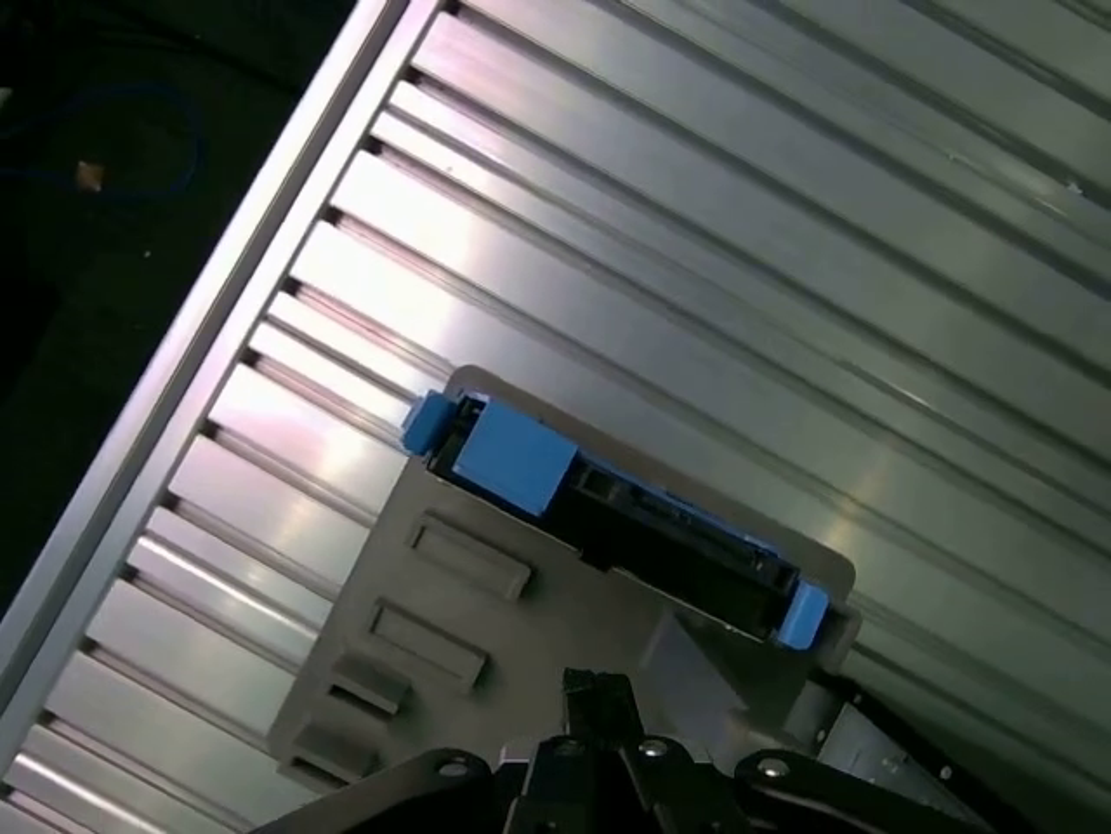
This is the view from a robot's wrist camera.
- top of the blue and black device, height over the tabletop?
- It reaches 6.4 inches.
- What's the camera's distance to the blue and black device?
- Close to 6.8 inches.
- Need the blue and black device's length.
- around 4.5 inches
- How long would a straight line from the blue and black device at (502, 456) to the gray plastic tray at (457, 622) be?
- 6.8 inches
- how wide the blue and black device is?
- Maybe 1.0 inches.
